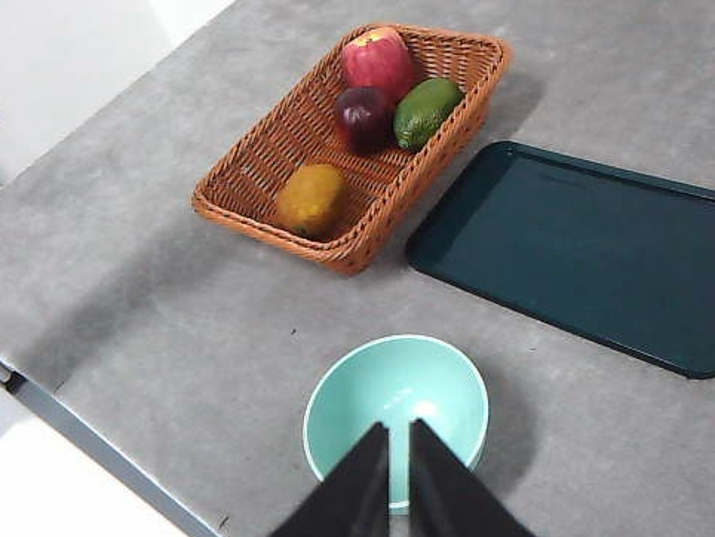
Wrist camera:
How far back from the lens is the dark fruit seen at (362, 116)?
61.5 centimeters
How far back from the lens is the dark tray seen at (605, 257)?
50.4 centimeters
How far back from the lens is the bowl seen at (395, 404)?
46.7 centimeters
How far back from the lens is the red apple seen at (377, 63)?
64.4 centimeters
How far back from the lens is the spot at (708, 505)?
37.8 centimeters
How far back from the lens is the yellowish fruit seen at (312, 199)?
57.6 centimeters
